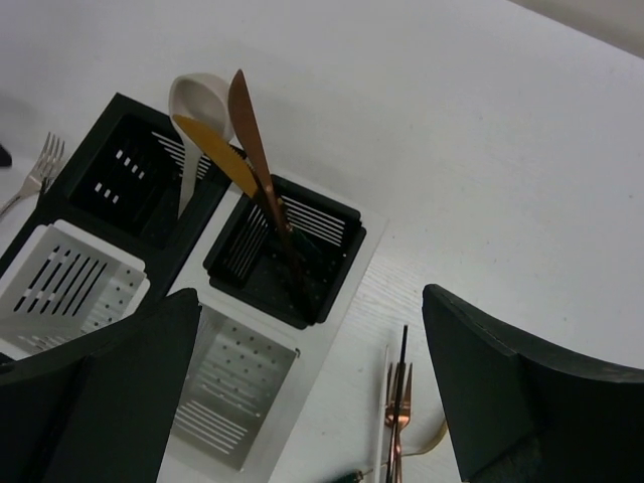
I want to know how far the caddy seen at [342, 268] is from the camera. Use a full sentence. The caddy seen at [342, 268] has a depth from the camera of 25.2 centimeters.
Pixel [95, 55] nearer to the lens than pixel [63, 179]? no
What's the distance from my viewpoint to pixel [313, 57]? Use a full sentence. The camera is separated from pixel [313, 57] by 43.9 centimeters.
